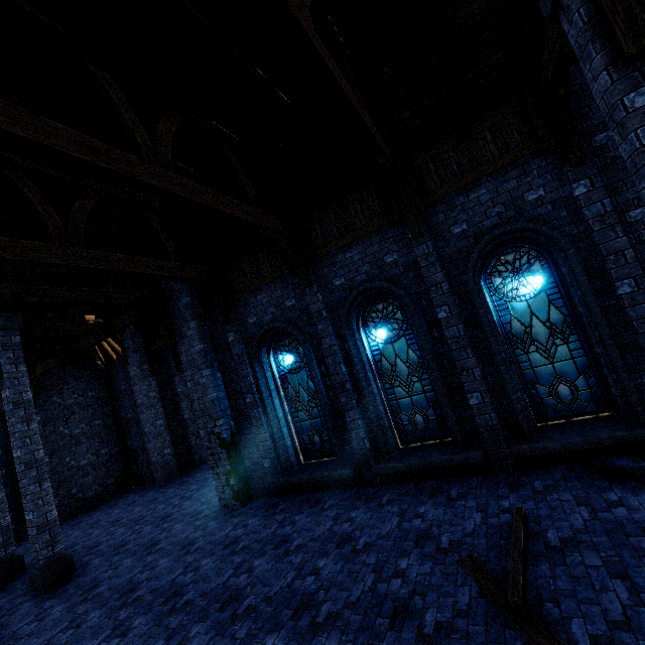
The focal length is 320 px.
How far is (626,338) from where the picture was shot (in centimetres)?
574

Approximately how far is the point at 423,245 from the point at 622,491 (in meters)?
5.41

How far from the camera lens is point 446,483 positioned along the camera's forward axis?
6.98m

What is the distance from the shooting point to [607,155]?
5770 mm

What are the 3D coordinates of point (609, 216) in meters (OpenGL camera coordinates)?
(5.10, 1.89, -5.73)

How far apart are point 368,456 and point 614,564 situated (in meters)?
4.80

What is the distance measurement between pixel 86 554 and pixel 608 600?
491 inches

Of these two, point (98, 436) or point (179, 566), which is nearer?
point (179, 566)

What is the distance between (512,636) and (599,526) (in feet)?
7.16

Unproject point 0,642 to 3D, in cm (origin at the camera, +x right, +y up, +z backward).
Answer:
(-633, -629, -634)

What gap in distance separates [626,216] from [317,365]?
6.90m

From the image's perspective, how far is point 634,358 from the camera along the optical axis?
18.7 feet

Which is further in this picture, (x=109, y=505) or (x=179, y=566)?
(x=109, y=505)

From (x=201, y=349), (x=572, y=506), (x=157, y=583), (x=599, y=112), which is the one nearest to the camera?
(x=572, y=506)

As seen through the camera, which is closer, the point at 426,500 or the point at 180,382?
the point at 426,500

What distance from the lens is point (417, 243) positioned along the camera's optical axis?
7.25 meters

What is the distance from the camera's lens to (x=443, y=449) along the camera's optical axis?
23.4 ft

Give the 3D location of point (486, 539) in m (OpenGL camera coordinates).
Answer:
(2.48, -3.29, -4.89)

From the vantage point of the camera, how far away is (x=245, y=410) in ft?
32.2

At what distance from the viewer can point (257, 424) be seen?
953 cm

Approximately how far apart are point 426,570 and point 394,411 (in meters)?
3.72

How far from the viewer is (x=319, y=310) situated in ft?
27.7

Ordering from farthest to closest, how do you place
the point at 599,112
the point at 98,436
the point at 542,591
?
the point at 98,436 → the point at 599,112 → the point at 542,591
